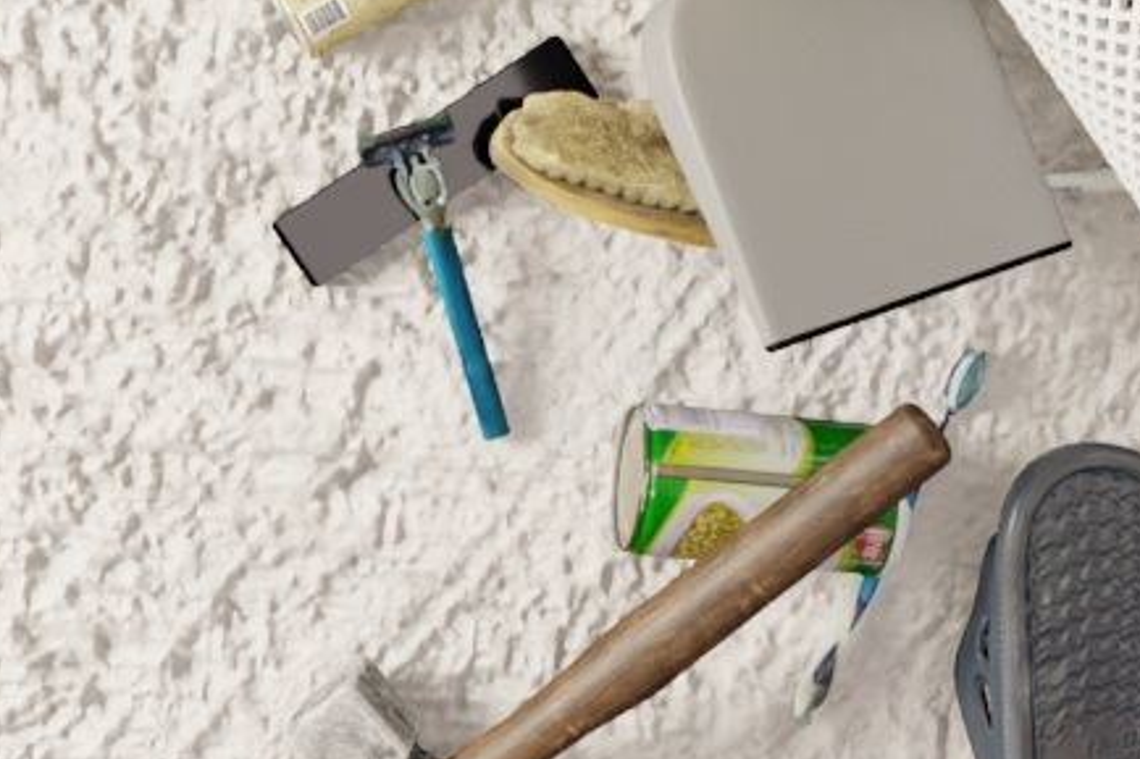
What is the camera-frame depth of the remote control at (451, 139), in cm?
104.5
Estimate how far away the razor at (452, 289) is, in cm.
103.3
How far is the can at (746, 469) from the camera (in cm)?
104.9
